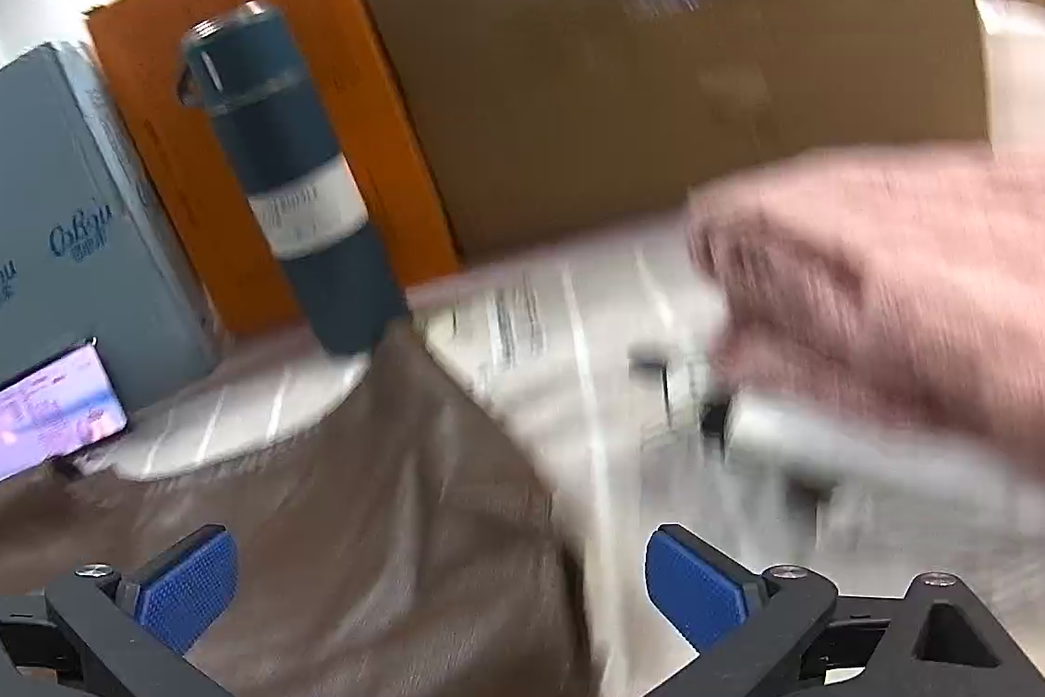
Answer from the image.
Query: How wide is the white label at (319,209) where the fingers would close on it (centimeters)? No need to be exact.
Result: about 6 cm
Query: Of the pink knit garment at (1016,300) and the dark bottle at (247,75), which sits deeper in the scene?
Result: the dark bottle
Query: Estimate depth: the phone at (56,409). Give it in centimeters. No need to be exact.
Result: about 45 cm
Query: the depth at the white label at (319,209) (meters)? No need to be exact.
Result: about 0.38 m
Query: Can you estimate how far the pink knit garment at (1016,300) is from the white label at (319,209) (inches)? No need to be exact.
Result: about 13 in
